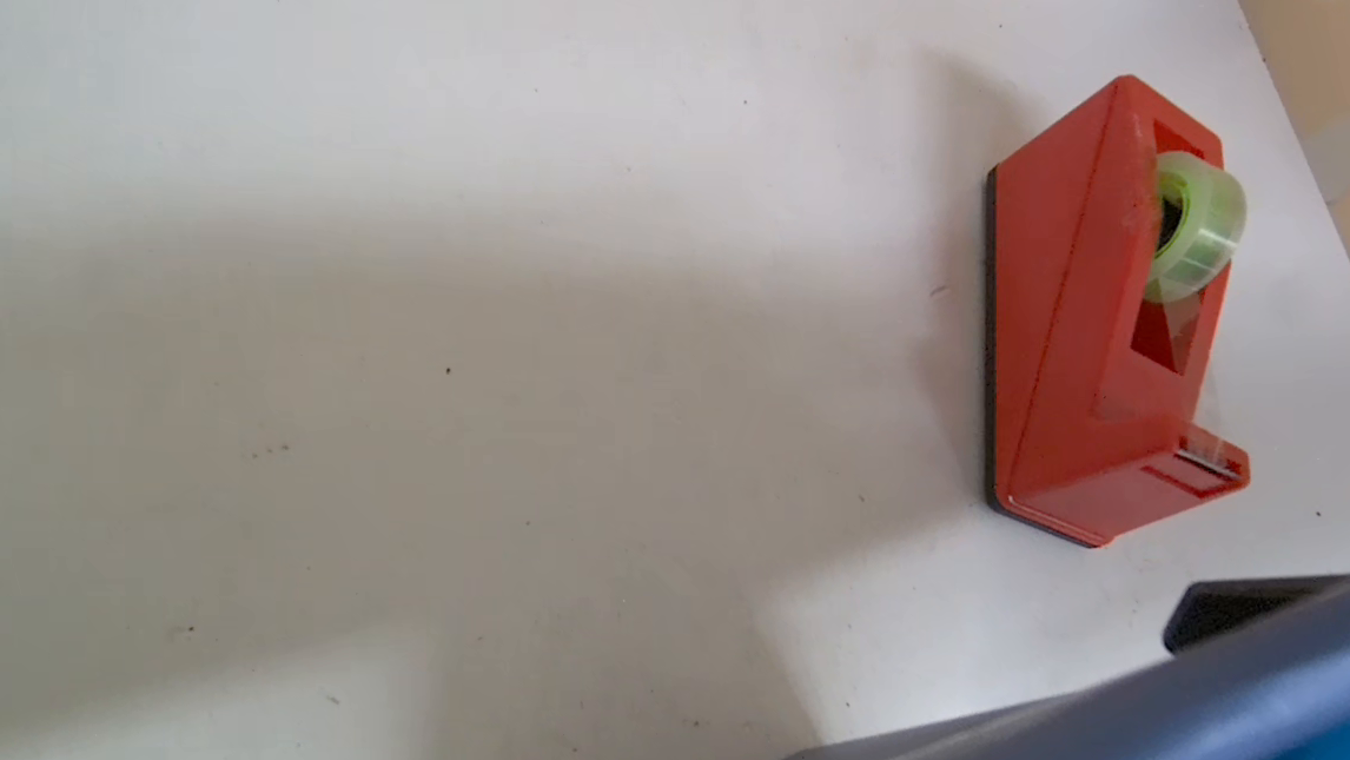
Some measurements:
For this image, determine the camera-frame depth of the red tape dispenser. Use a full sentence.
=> The depth of the red tape dispenser is 0.286 metres.
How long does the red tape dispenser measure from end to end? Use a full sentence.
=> The length of the red tape dispenser is about 0.159 metres.
